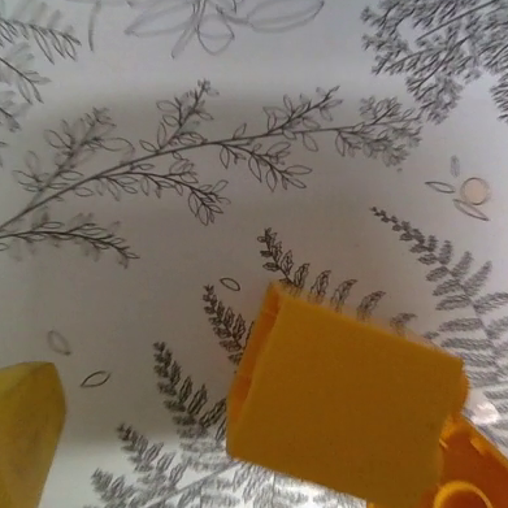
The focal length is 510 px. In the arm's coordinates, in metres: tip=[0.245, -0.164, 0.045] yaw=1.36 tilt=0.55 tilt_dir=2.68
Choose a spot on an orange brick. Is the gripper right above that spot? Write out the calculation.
Orange brick: at (342, 404)
Spot straight below the gripper: (297, 381)
Error right in the picture ≈ 0.008 m
Error up in the picture ≈ -0.005 m
Picture right, in the arm's axes = (cos(yaw), sin(yaw)) = (cos(1.36), sin(1.36)) = (0.209, 0.978)
Picture up, in the arm's axes = (-sin(yaw), cos(yaw)) = (-0.978, 0.209)
Move = error right * picture right + error up * picture up = 0.008 * (0.209, 0.978) + (-0.005) * (-0.978, 0.209) = (0.007, 0.007) m
Goal = tip + move = (0.245, -0.164) + (0.007, 0.007) = (0.252, -0.157) m
Distance to move = sqrt(0.007^2 + 0.007^2) = 0.010 m
Lined up (within 0.02 m)? 0.010 < 0.02, so yes
